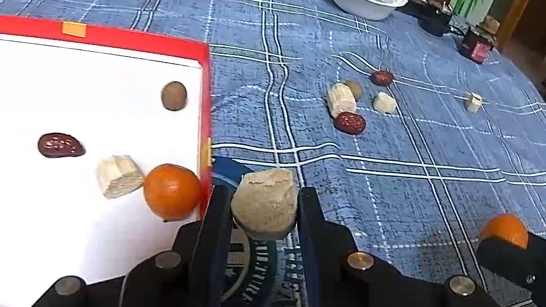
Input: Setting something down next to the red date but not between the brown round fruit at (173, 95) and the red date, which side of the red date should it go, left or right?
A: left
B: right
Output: A
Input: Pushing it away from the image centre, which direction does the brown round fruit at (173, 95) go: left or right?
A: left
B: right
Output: A
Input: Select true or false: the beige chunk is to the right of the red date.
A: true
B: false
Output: A
